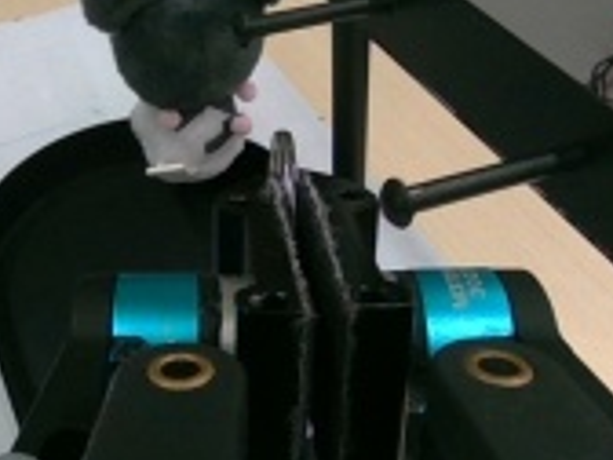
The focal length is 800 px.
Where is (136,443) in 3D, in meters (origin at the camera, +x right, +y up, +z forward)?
(-0.013, -0.016, 0.060)

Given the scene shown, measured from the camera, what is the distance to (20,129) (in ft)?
1.461

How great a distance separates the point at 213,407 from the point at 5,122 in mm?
426

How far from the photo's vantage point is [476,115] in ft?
0.583

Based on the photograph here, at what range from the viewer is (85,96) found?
1.541 ft

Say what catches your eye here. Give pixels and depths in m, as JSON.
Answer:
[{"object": "small metal clip", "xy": [282, 166], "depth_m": 0.110}]

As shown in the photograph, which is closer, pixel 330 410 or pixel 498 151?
pixel 330 410

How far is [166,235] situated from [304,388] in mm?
318

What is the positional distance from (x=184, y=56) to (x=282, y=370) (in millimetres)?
248

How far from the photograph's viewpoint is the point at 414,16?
0.189 m

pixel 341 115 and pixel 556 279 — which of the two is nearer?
pixel 341 115

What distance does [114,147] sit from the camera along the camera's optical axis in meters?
0.412

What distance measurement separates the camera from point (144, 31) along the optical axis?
30.4 cm

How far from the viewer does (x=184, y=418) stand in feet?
0.208

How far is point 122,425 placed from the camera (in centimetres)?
6.2

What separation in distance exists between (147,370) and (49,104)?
0.428m

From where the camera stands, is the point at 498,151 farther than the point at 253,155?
No

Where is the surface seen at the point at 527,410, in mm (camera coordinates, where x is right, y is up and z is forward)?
(17, -14, 66)
